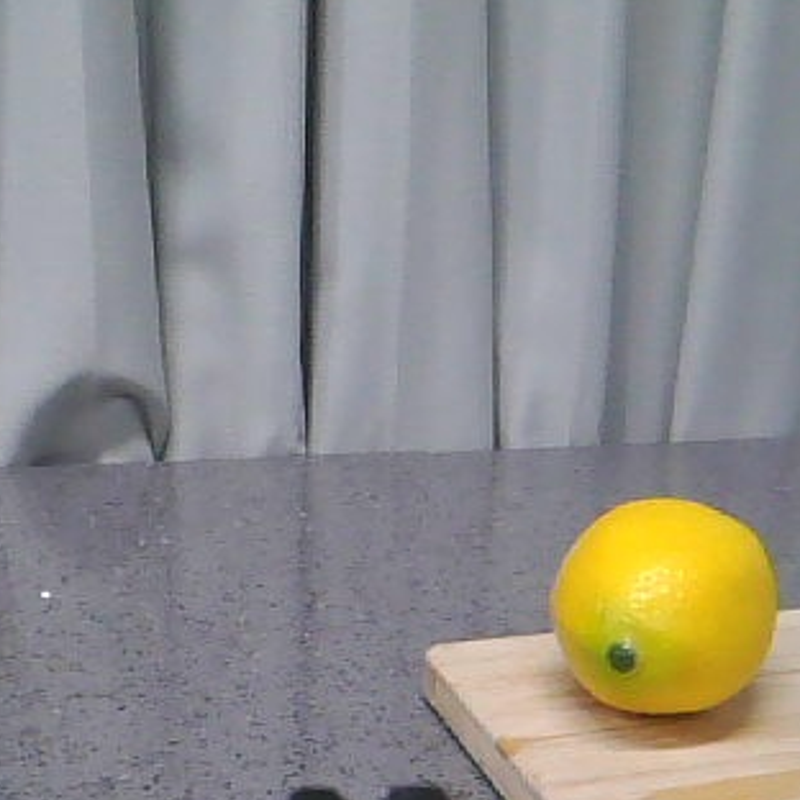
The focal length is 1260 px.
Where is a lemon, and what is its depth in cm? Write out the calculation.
Position in the image: (667, 588)
Opposite edges: (552, 597), (775, 613)
Size in pixels = sqrt((775 - 552)^2 + (613 - 597)^2) = 224 px
Actual size: about 6.5 cm
Depth = focal length * actual size / size in pixels = 1260 * 6.5 / 224 = 36.6 cm
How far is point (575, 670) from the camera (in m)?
0.377
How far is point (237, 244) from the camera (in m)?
0.705
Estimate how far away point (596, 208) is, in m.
0.743
